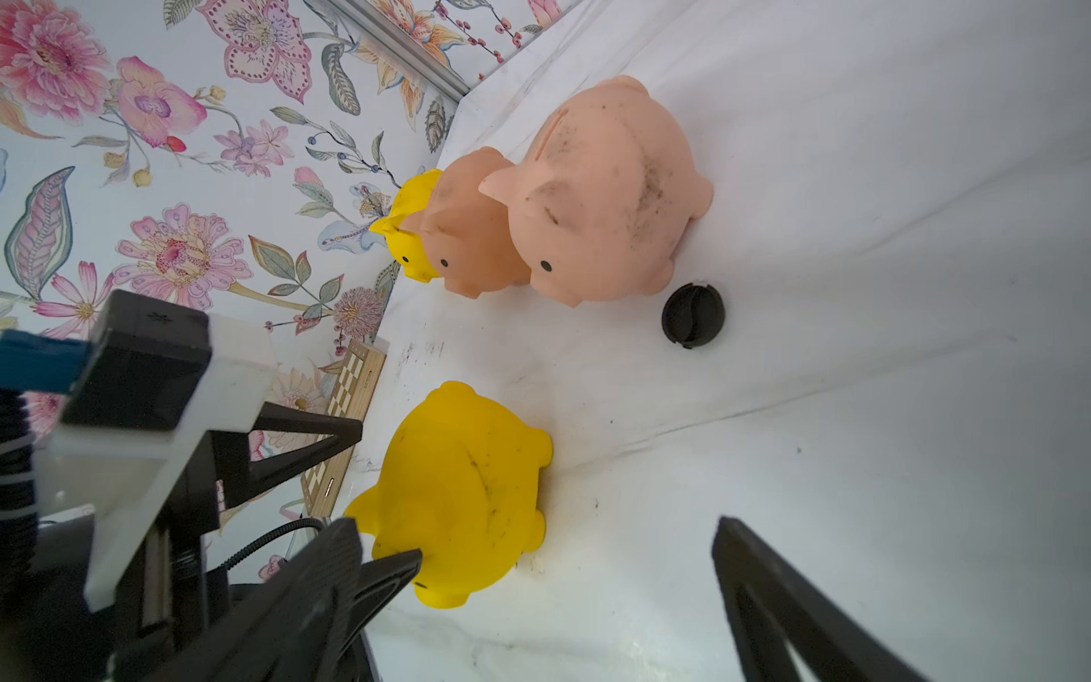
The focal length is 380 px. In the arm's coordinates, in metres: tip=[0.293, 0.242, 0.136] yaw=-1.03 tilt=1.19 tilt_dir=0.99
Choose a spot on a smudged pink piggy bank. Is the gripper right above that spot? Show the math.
Smudged pink piggy bank: pixel (604, 192)
Going straight down, the gripper lands at: (745, 556)
Offset right in the image ≈ 0.006 m (measured parallel to the ground, though from here the point appears left of the landing spot)
Offset up in the image ≈ 0.142 m
Image right, in the arm's axes = (cos(yaw), sin(yaw)) = (cos(-1.03), sin(-1.03)) = (0.515, -0.857)
Image up, in the arm's axes = (-sin(yaw), cos(yaw)) = (0.857, 0.515)
Move = offset right × image right + offset up × image up = 0.006 × (0.515, -0.857) + 0.142 × (0.857, 0.515) = (0.125, 0.068) m
New position = tip + move = (0.293, 0.242) + (0.125, 0.068) = (0.418, 0.310) m
Distance to move = √(0.125² + 0.068²) = 0.142 m
Lined up (within 0.02 m)? 0.142 ≥ 0.02, so no
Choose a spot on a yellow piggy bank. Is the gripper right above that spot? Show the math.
Yellow piggy bank: pixel (452, 498)
Going straight down, the gripper lands at: (745, 556)
Offset right in the image ≈ -0.106 m
Offset up in the image ≈ 0.024 m
Image right, in the arm's axes = (cos(yaw), sin(yaw)) = (cos(-1.03), sin(-1.03)) = (0.515, -0.857)
Image up, in the arm's axes = (-sin(yaw), cos(yaw)) = (0.857, 0.515)
Move = offset right × image right + offset up × image up = -0.106 × (0.515, -0.857) + 0.024 × (0.857, 0.515) = (-0.034, 0.103) m
New position = tip + move = (0.293, 0.242) + (-0.034, 0.103) = (0.259, 0.345) m
Distance to move = √((-0.034)² + 0.103²) = 0.108 m
Lined up (within 0.02 m)? 0.108 ≥ 0.02, so no
